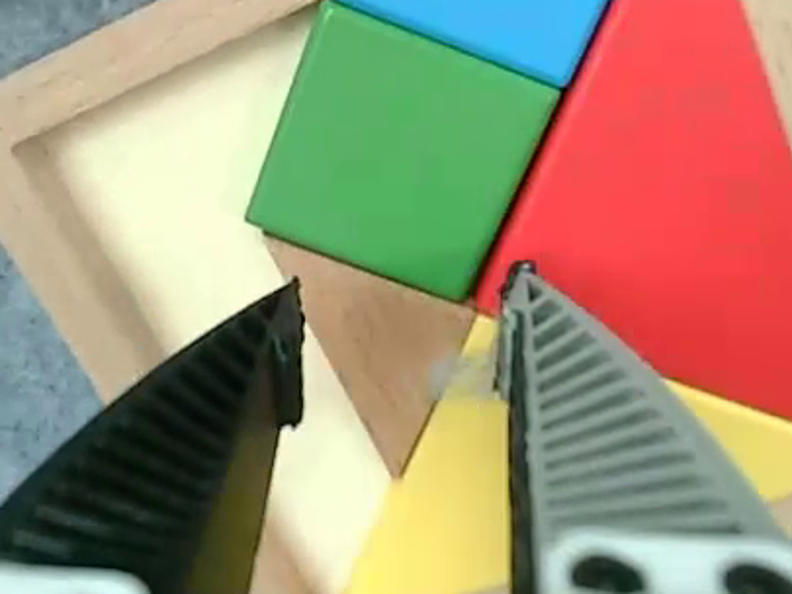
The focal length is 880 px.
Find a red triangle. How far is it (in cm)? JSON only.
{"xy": [661, 206], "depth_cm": 12.6}
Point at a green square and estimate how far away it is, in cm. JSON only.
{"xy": [405, 137], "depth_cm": 12.6}
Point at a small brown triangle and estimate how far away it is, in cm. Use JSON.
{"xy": [388, 337], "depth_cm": 13.6}
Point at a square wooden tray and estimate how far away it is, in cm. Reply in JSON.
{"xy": [67, 151], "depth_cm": 13.7}
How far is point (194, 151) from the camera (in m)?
0.136
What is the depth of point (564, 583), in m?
0.073
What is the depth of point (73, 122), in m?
0.135
